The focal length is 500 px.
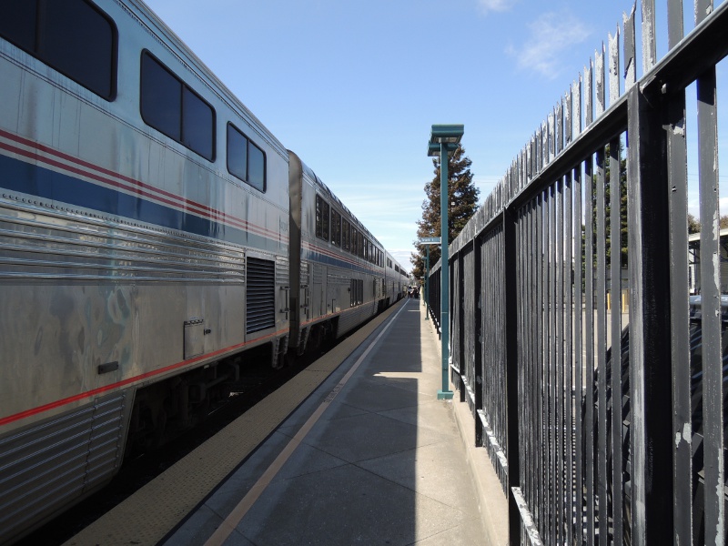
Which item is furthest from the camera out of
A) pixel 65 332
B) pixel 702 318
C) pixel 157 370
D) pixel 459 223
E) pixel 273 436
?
pixel 459 223

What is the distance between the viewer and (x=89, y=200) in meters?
3.18

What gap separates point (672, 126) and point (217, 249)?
4.41 meters

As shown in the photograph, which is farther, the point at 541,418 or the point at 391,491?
the point at 391,491

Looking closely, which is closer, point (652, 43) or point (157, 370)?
point (652, 43)

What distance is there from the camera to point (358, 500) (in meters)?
3.78

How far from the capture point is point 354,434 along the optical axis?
530cm

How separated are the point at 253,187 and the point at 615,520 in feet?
17.6

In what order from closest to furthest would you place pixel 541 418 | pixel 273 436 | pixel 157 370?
1. pixel 541 418
2. pixel 157 370
3. pixel 273 436

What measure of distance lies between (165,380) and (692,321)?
4.37 m

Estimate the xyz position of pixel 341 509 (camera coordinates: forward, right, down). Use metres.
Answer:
(3.66, -0.16, 1.72)

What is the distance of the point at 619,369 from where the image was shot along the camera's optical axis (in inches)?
61.1

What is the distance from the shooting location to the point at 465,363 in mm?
6094

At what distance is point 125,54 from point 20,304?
2006 millimetres

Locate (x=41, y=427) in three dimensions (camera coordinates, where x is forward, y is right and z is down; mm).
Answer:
(2744, -1767, 845)

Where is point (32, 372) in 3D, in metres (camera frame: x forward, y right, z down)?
(2.69, -1.78, 0.53)

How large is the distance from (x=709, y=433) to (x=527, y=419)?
174cm

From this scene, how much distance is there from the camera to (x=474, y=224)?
4.90 meters

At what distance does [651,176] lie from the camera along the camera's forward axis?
1.30 metres

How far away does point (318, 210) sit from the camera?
955cm

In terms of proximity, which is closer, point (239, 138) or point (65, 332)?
point (65, 332)

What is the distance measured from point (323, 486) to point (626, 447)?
2.43 metres

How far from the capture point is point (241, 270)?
18.7 feet
